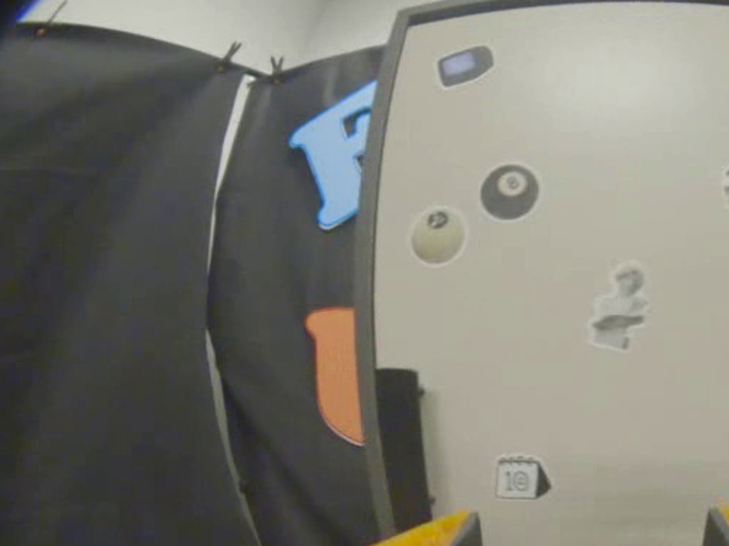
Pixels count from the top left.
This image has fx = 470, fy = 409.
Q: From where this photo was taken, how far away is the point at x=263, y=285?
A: 1061 mm
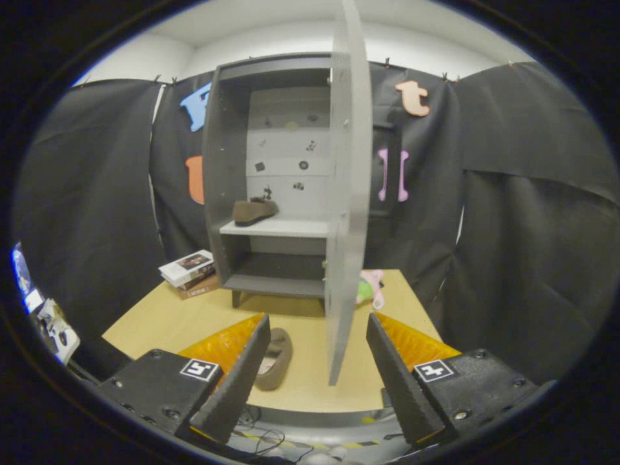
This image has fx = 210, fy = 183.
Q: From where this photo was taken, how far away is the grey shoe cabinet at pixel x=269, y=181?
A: 795 mm
